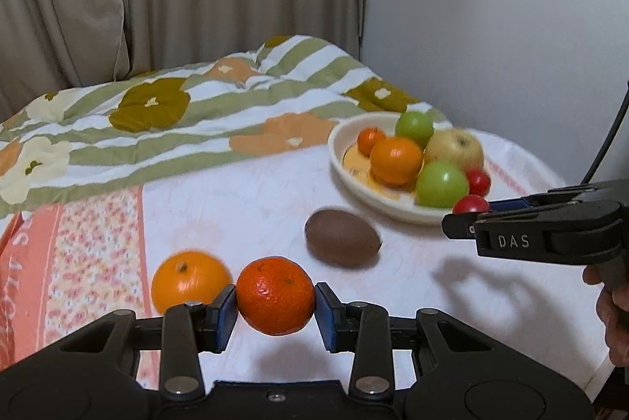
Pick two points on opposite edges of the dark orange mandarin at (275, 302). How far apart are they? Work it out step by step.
Physical size: about 3.5 cm
Edges: (271, 256), (279, 336)
Apparent size = sqrt((279 - 271)^2 + (336 - 256)^2) = 80 px
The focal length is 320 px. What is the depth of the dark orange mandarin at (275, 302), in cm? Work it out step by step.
Depth = focal length * physical size / apparent size = 320 * 3.5 / 80 = 14.0 cm
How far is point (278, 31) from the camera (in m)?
1.24
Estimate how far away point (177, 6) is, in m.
1.02
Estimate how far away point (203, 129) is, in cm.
78.6
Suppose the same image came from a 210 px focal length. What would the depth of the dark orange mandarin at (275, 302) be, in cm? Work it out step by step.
Depth = focal length * physical size / apparent size = 210 * 3.5 / 80 = 9.2 cm
